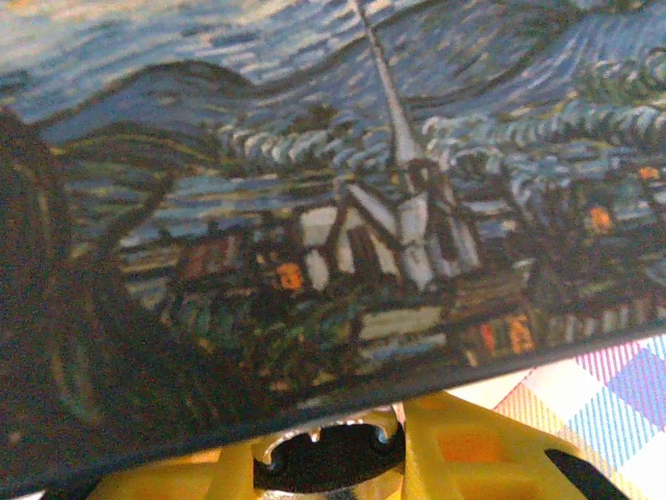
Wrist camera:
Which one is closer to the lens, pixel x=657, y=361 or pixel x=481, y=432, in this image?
pixel x=481, y=432

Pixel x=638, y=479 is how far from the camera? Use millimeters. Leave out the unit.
592

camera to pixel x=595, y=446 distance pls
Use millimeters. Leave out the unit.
634

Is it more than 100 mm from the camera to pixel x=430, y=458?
no

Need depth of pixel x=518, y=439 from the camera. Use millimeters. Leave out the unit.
64

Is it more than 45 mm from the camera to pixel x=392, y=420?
yes

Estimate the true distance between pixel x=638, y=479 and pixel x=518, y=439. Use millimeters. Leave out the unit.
743

